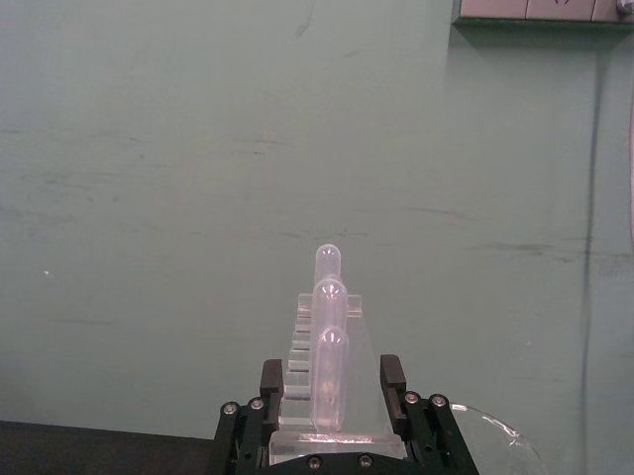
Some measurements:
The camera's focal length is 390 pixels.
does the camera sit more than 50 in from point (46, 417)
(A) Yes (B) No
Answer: B
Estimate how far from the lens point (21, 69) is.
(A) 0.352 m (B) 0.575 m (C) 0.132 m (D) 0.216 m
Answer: B
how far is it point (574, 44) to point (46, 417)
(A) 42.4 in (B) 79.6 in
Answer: A
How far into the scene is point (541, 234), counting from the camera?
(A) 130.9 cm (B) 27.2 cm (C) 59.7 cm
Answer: C
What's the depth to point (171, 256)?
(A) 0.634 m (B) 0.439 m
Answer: A
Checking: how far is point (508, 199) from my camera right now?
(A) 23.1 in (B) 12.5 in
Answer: A
